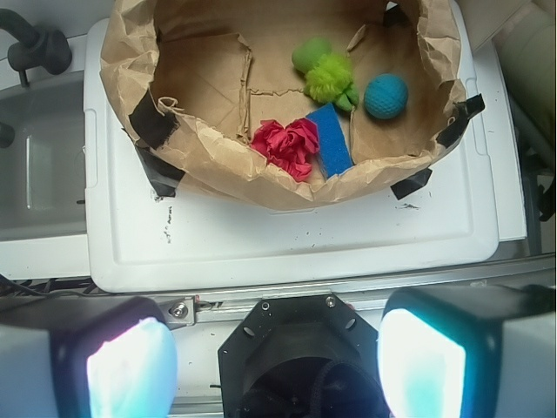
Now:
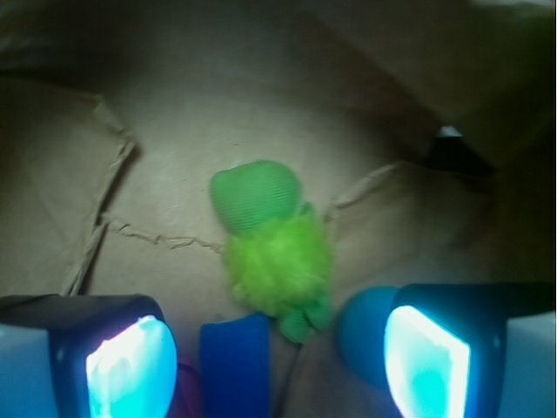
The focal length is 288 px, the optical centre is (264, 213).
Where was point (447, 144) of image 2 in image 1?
[390, 13]
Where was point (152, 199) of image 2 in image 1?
[265, 76]
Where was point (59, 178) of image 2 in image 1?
[222, 78]
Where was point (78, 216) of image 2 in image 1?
[236, 91]
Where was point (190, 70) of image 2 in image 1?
[265, 16]
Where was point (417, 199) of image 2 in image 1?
[384, 43]
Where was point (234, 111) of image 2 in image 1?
[289, 29]
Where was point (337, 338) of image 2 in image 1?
[366, 110]
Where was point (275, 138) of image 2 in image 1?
[311, 36]
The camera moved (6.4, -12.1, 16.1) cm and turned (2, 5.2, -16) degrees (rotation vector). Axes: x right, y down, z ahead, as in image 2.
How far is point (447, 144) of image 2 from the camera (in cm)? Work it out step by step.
Same point in image 1: (390, 13)
Lens distortion: too large to triangulate
Estimated depth ≈ 13.2 cm
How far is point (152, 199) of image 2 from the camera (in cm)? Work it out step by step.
Same point in image 1: (265, 76)
Lens distortion: small
With the camera's turn undone = (265, 76) rotated by (-2, -5.2, 16) degrees = (275, 90)
Shift in x = 275 - 152 = 123 px
Pixels from centre = 275 - 264 = 11 px
Depth = (focal length · move right - pixels from centre · move ahead) / shift = (288 · 6.4 - 11 · 16.1) / 123 = (1843.2 - 177.1) / 123 = 1666.1 / 123 = 13.5 cm
